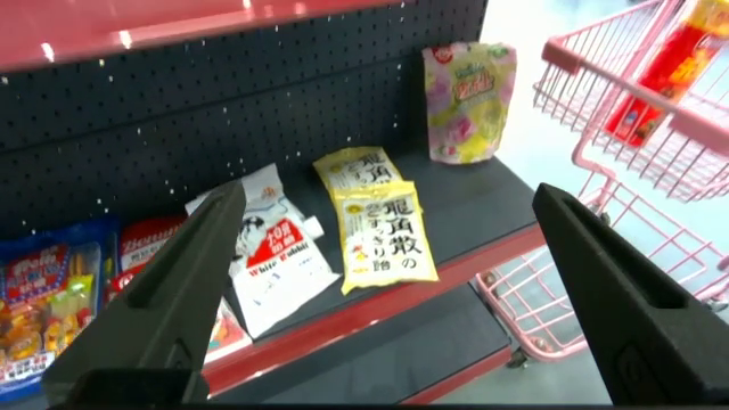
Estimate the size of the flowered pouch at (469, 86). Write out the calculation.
True span ≈ 20.0 cm
Edges: (469, 43), (469, 162)
Span in pixels = 162 − 43 = 119 px
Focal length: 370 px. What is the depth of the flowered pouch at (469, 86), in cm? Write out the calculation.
Distance from the camera = focal length × true span / span in pixels = 370 × 20.0 / 119 = 62.2 cm
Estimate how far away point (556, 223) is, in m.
0.117
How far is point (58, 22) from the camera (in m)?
0.166
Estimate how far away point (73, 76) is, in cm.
44.0
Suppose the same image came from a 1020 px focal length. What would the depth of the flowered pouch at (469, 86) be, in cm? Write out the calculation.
Distance from the camera = focal length × true span / span in pixels = 1020 × 20.0 / 119 = 171.4 cm
